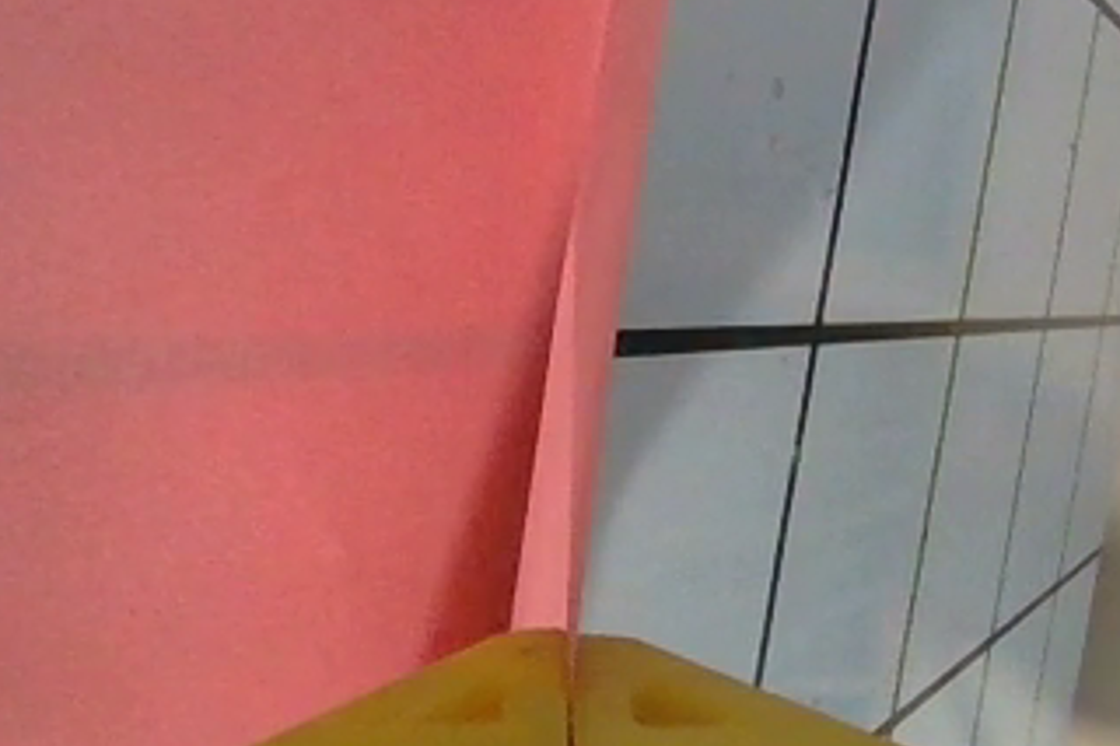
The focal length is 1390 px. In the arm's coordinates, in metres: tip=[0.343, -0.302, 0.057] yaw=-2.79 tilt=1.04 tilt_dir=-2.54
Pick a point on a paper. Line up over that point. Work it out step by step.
Paper: pixel (250, 134)
Spot straight below the gripper: (88, 532)
Offset right in the image ≈ 0.020 m
Offset up in the image ≈ 0.031 m
Image right, in the arm's axes = (cos(yaw), sin(yaw)) = (cos(-2.79), sin(-2.79)) = (-0.939, -0.344)
Image up, in the arm's axes = (-sin(yaw), cos(yaw)) = (0.344, -0.939)
Move = offset right × image right + offset up × image up = 0.020 × (-0.939, -0.344) + 0.031 × (0.344, -0.939) = (-0.008, -0.036) m
Goal = tip + move = (0.343, -0.302) + (-0.008, -0.036) = (0.335, -0.338) m
Distance to move = √((-0.008)² + (-0.036)²) = 0.037 m
Lined up before the move (within 0.02 m)? 0.037 ≥ 0.02, so no
